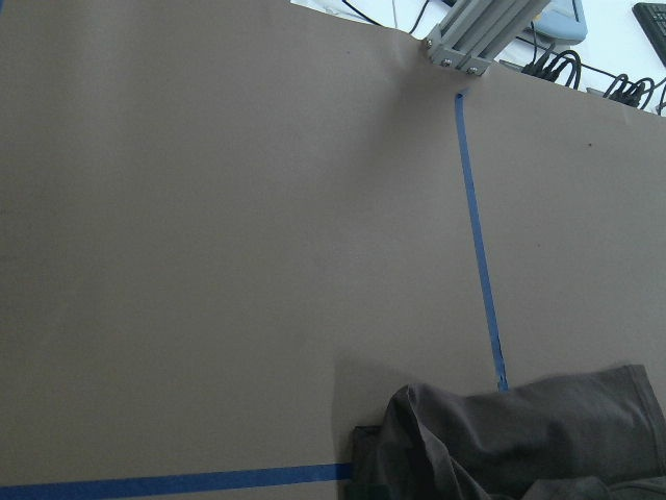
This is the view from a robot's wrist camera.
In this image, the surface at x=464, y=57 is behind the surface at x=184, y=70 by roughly 10.4 cm.
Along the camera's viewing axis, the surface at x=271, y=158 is 38.6 cm out.
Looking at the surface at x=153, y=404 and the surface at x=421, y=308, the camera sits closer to the surface at x=153, y=404.
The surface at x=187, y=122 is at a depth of 36.9 cm.
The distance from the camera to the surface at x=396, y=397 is 32.6 cm.
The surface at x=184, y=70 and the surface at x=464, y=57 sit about 27.5 cm from each other.
